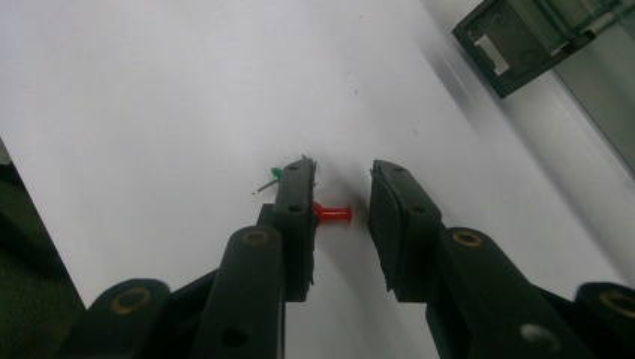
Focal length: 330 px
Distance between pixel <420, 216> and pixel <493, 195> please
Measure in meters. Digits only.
0.053

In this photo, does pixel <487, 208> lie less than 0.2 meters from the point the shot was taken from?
yep

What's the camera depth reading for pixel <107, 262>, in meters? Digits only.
0.122

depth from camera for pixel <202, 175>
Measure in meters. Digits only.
0.120

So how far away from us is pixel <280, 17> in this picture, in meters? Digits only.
0.121

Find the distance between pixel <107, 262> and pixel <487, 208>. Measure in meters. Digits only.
0.138

